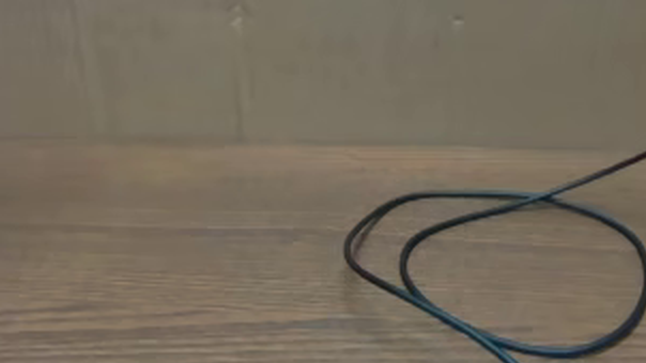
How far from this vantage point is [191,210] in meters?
0.54

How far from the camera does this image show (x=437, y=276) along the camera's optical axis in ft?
1.46

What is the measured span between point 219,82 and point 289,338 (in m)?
0.31

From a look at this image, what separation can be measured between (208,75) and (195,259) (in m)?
0.22

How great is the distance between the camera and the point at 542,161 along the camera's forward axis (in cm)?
58.9

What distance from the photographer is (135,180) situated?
1.933 feet

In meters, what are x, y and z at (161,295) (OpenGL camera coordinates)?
(-0.100, -0.072, -0.440)

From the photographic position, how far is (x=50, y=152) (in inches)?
25.71

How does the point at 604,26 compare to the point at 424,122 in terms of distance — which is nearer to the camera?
the point at 604,26

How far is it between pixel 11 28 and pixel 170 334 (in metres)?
0.39

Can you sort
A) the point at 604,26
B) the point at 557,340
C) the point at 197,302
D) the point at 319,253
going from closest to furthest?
1. the point at 557,340
2. the point at 197,302
3. the point at 319,253
4. the point at 604,26

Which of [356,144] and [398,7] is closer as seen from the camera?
[398,7]

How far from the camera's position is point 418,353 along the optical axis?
0.38 metres

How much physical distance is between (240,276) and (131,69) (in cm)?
28.0

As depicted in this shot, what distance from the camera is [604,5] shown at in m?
0.56

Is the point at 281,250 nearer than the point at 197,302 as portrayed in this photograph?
No

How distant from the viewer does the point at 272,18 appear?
60.5cm

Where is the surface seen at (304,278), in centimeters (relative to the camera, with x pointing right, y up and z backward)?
(-1.1, -6.3, -45.0)

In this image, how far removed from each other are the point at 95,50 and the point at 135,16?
0.176ft

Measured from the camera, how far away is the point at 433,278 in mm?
443

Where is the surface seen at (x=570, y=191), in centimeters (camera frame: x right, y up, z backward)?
(19.6, -0.8, -54.1)

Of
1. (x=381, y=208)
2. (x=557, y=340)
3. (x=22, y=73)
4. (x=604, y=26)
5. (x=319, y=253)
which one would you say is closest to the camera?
(x=557, y=340)
